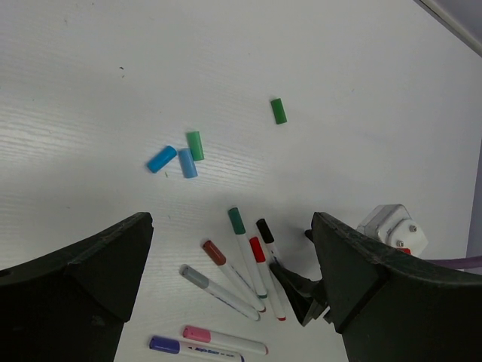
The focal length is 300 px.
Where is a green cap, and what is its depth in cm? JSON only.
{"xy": [235, 218], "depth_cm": 33.7}
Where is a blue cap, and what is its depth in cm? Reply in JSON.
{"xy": [188, 166], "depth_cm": 30.3}
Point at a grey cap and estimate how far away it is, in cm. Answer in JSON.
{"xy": [188, 271], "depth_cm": 31.2}
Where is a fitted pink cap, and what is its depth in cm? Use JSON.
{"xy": [194, 333], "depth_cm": 31.9}
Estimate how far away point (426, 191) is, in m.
0.559
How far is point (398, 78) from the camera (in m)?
0.491
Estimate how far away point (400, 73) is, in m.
0.492
